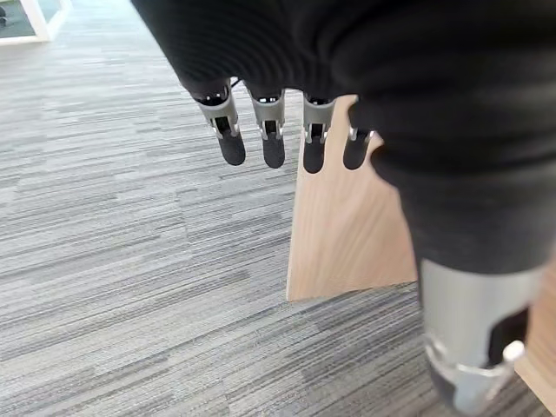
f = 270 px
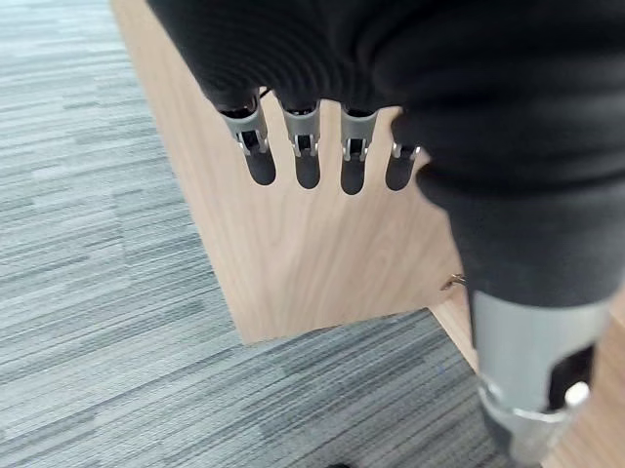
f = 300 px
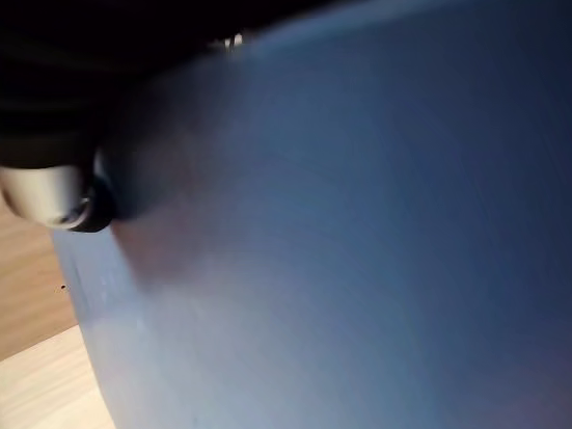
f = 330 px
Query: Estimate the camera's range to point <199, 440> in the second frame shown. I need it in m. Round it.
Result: About 0.42 m
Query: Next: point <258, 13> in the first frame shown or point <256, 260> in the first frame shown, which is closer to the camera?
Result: Point <258, 13> in the first frame shown
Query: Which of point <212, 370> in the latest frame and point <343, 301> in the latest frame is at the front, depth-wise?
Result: Point <343, 301> in the latest frame
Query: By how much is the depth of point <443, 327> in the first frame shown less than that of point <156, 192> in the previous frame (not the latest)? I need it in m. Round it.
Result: 0.57 m
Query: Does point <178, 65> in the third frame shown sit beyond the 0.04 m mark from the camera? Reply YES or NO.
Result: YES
